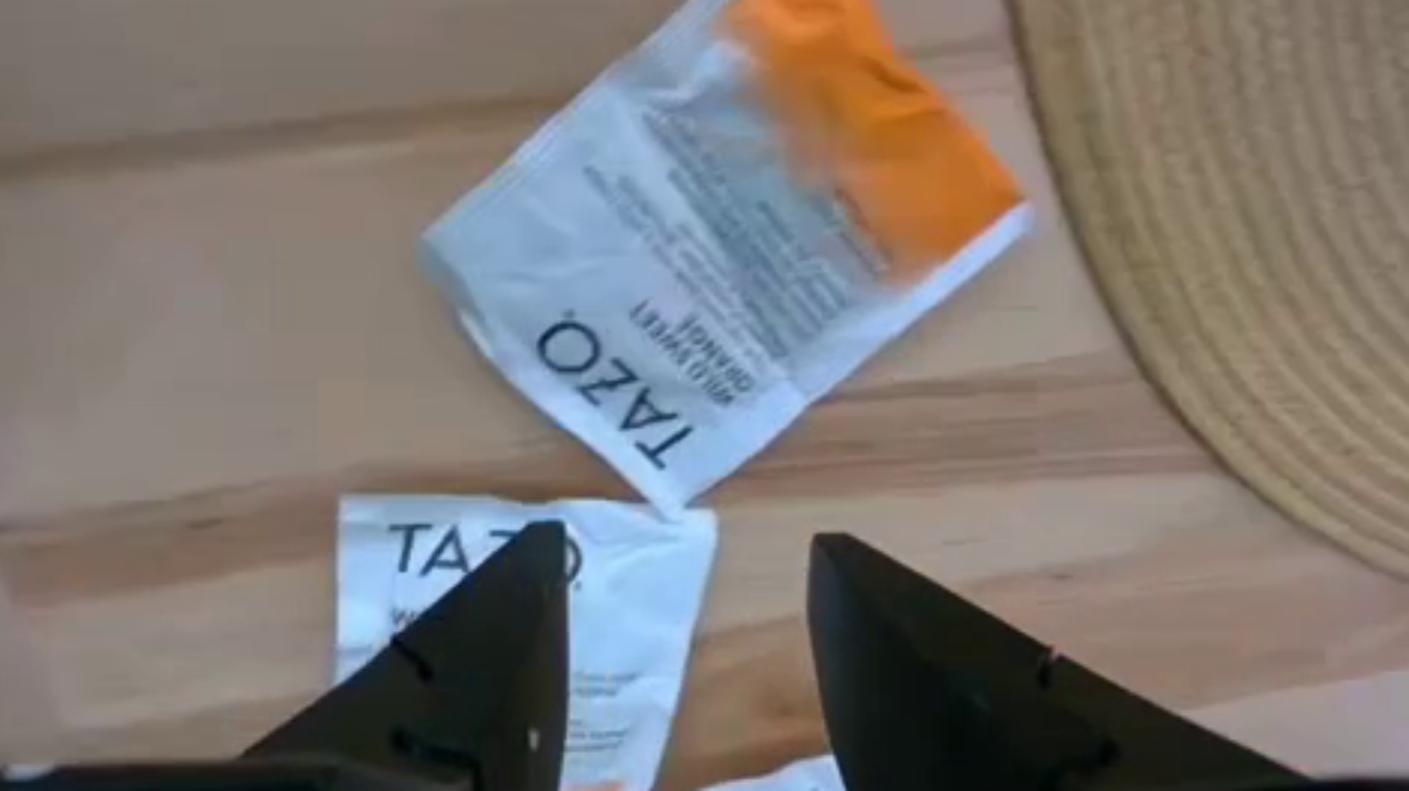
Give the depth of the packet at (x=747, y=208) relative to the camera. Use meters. 0.153m
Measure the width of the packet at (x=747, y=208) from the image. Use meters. 0.078m
